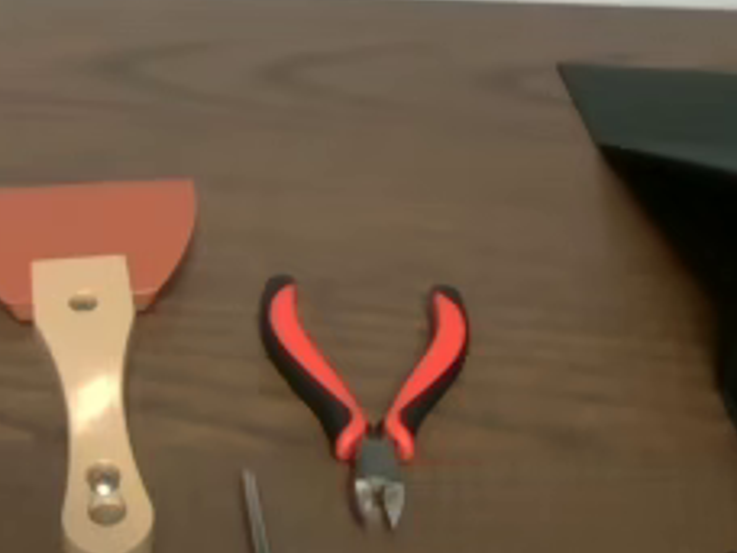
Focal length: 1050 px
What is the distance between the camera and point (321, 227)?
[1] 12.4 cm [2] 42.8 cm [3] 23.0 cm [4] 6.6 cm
2
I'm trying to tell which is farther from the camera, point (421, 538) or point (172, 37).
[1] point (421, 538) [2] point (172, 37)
2
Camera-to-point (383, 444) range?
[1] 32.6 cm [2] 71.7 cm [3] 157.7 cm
1
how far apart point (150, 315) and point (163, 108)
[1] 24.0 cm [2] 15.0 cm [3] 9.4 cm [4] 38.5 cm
2
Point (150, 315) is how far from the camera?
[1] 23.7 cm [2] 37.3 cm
2
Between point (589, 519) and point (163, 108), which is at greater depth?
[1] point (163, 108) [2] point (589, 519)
1
